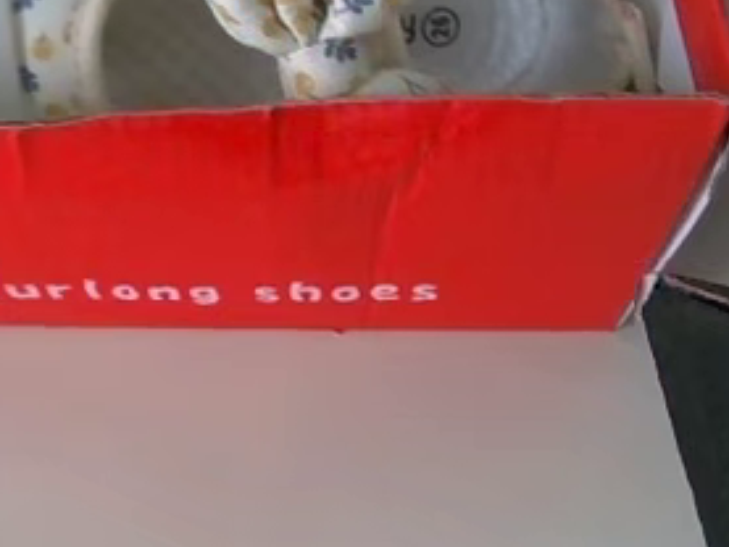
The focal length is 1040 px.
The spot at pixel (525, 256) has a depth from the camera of 198 mm.
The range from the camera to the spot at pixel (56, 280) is 193 mm.
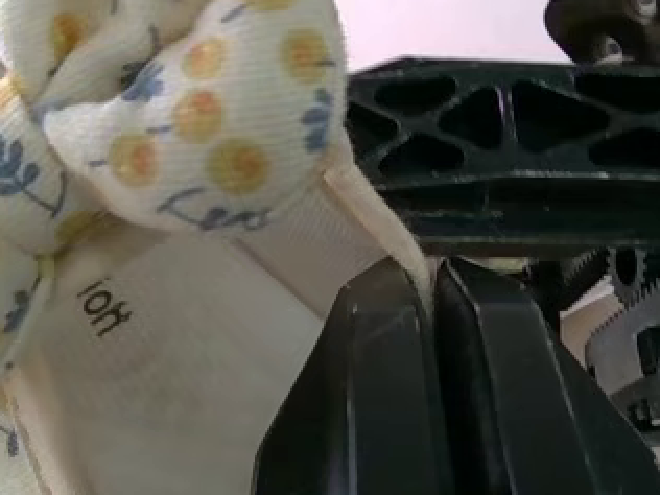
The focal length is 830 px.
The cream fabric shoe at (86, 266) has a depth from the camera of 93 mm.
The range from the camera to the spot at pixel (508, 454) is 62 mm.
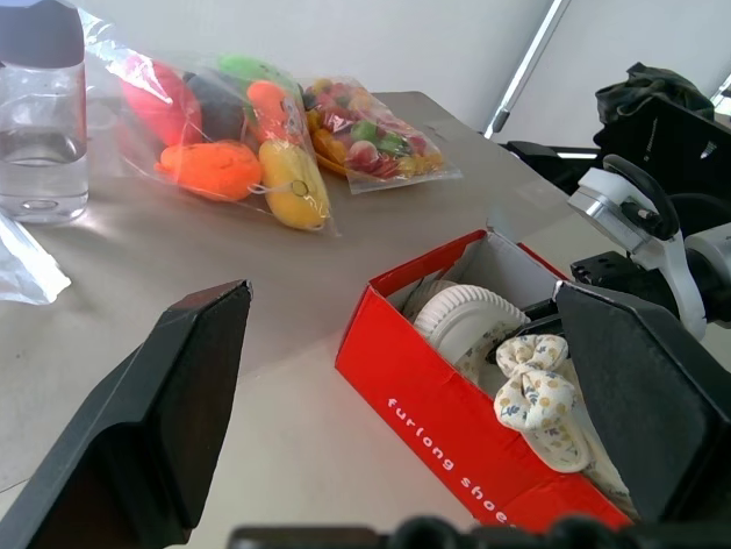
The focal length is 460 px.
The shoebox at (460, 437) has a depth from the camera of 248 mm.
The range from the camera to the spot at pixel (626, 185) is 236 mm.
